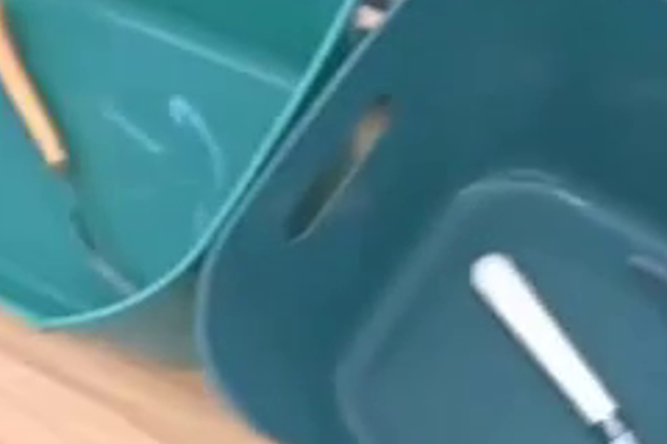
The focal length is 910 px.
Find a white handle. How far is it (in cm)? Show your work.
Location: (501, 284)
Edge pixels: (480, 258), (602, 420)
Apparent span = √((602 - 480)² + (420 - 258)²) = 203 px
Real span ≈ 8.3 cm
Depth = focal length · real span / apparent span = 910 · 8.3 / 203 = 37.2 cm
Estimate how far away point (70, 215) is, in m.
0.420
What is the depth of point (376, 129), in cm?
32.1
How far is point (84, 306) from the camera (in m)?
0.405
